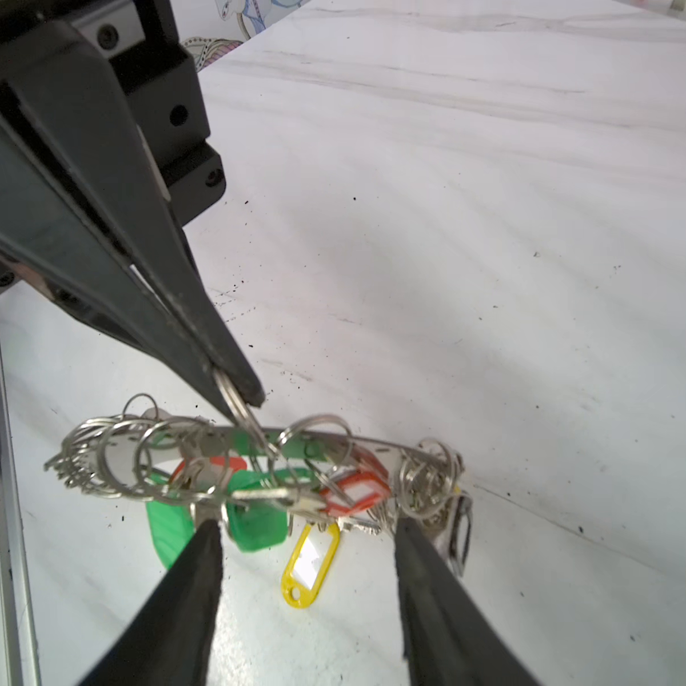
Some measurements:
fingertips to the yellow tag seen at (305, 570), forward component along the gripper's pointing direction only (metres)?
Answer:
About 0.080 m, forward only.
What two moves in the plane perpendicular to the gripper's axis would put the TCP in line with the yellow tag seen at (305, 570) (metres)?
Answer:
The gripper should go 0.003 m right and 0.137 m down.
